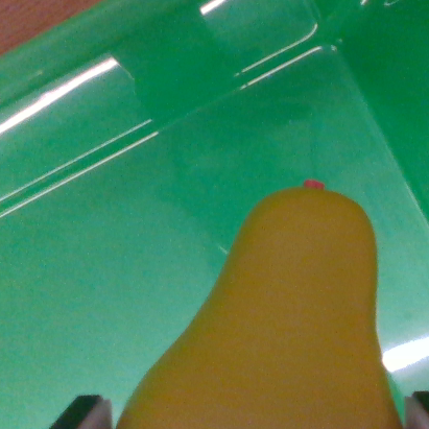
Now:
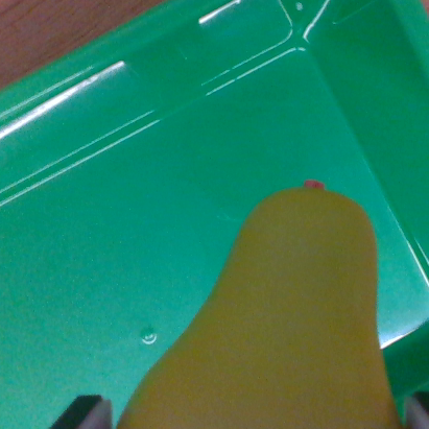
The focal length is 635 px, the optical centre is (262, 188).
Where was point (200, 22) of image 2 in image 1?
[202, 12]
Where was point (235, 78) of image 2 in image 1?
[246, 84]
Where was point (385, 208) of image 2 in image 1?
out of view
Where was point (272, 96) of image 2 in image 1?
[292, 106]
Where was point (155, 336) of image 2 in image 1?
hidden
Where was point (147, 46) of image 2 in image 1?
[123, 44]
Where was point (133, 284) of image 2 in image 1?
[116, 341]
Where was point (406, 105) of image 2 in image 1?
out of view
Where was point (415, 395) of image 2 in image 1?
on the gripper
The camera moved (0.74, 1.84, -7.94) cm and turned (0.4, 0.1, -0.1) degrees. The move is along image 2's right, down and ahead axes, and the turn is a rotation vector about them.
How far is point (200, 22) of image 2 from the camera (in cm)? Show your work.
Same point in image 1: (202, 12)
Lens distortion: small
With the camera's turn undone = (202, 12) rotated by (-0.4, -0.1, 0.1) degrees = (201, 17)
Disparity in y = 17 - 22 = -5 px, too small to triangulate
Depth by eye ≈ 26.4 cm
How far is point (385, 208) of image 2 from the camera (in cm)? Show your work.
Same point in image 1: out of view, so can't triangulate
Depth by eye ≈ 39.7 cm
